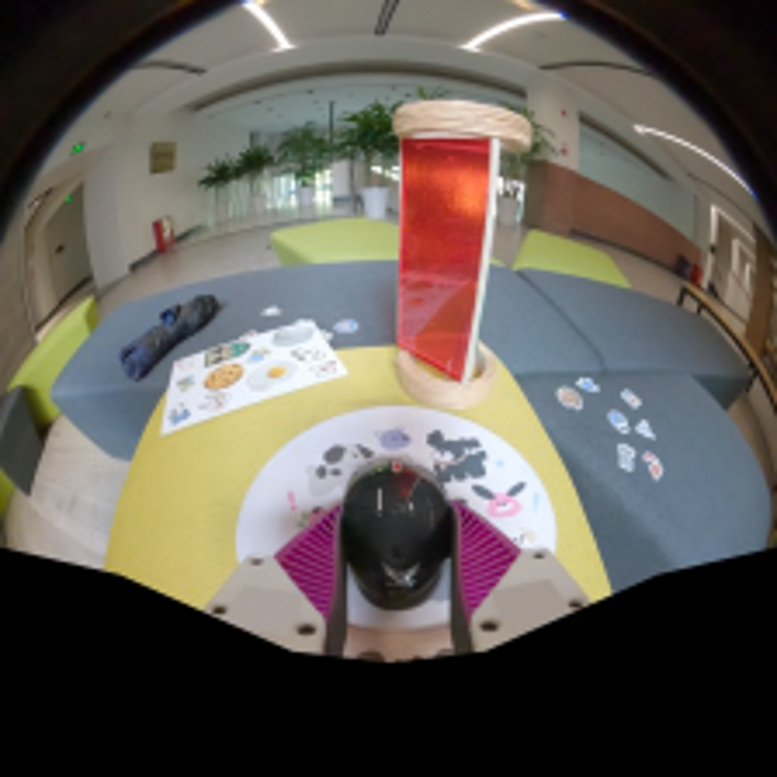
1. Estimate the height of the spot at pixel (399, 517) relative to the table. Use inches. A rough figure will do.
3 inches
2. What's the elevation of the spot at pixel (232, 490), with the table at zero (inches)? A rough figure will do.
0 inches
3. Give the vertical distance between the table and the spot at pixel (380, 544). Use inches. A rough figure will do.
3 inches
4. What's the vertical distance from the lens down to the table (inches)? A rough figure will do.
8 inches
